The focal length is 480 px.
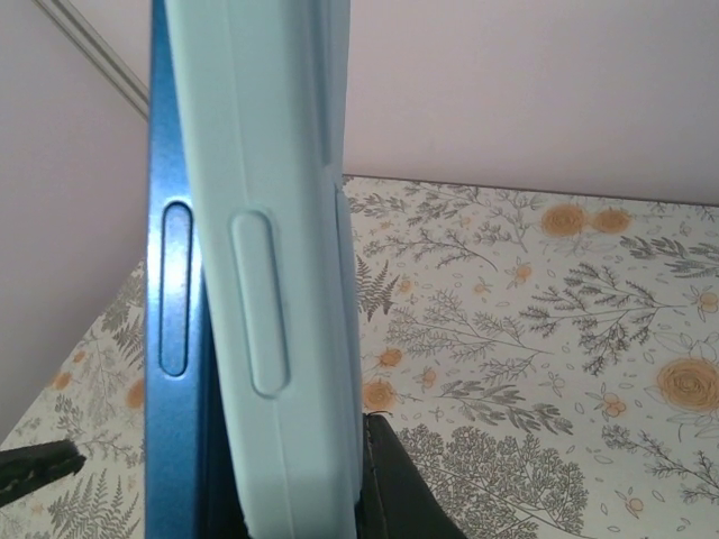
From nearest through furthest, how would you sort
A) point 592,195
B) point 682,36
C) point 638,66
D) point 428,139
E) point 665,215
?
1. point 682,36
2. point 638,66
3. point 665,215
4. point 592,195
5. point 428,139

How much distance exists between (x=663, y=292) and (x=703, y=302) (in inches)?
1.04

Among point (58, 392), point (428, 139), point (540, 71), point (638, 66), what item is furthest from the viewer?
point (58, 392)

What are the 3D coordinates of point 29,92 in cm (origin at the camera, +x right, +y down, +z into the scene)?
(-46.6, -25.0, 65.0)

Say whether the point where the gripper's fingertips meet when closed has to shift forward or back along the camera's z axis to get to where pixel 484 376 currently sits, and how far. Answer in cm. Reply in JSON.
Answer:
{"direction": "forward", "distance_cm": 32.0}

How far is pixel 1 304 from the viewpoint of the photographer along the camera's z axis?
2.200ft

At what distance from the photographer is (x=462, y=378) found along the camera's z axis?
0.421 metres

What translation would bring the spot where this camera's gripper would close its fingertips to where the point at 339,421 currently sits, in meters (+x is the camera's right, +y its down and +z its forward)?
(0.002, -0.020, -0.048)

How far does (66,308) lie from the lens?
2.439 ft

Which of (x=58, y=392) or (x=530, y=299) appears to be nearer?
(x=530, y=299)

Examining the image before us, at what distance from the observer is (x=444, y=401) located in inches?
16.38

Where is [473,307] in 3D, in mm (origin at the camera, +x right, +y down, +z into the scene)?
(105, 35, 458)

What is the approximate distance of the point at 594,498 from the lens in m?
0.332

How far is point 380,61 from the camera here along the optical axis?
0.462m

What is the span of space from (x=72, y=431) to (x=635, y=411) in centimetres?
63.1

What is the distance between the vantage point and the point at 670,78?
0.349 meters

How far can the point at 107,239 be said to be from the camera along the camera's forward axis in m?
0.774

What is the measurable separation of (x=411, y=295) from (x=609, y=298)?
17.6cm

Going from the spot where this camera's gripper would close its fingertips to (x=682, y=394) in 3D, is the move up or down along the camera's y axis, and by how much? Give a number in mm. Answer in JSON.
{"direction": "down", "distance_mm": 53}

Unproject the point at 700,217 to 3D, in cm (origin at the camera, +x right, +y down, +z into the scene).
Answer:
(28.2, -4.3, 41.5)

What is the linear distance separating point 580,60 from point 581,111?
5.1cm

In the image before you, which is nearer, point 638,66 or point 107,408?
point 638,66

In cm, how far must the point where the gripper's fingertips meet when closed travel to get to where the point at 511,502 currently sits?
31.0

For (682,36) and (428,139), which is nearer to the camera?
(682,36)

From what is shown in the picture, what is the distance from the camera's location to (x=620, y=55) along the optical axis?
350 millimetres

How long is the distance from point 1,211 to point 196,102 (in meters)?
0.789

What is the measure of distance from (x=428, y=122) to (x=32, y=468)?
0.483m
